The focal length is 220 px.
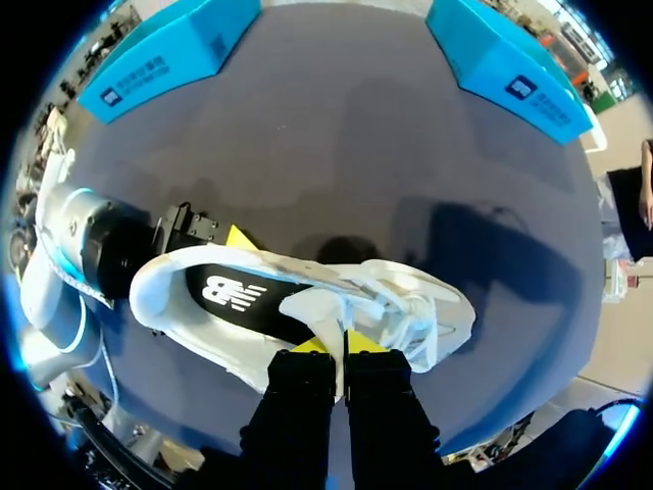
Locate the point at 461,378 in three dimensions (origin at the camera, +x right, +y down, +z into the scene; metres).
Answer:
(0.161, 0.170, 0.217)

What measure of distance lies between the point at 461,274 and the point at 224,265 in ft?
0.814

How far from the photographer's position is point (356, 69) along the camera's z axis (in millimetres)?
233

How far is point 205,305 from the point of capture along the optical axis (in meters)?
0.167

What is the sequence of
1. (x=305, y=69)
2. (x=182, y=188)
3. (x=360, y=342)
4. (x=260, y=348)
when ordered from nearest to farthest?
(x=360, y=342), (x=260, y=348), (x=182, y=188), (x=305, y=69)

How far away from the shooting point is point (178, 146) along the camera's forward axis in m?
0.208

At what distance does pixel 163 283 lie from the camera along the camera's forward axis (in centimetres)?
11.7

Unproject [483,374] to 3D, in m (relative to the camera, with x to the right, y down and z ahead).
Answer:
(0.203, 0.176, 0.220)

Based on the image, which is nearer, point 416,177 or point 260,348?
point 260,348

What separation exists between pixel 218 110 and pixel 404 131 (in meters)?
0.253

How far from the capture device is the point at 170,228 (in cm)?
15.1

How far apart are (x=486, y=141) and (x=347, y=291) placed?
0.313m

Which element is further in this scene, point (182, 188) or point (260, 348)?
point (182, 188)

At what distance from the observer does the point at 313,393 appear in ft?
0.220

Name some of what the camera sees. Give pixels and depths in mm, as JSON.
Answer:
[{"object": "insole", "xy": [230, 293], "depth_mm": 166}]

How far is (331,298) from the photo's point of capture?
4.63 inches

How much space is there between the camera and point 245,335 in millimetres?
166

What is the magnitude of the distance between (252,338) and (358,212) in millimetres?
160
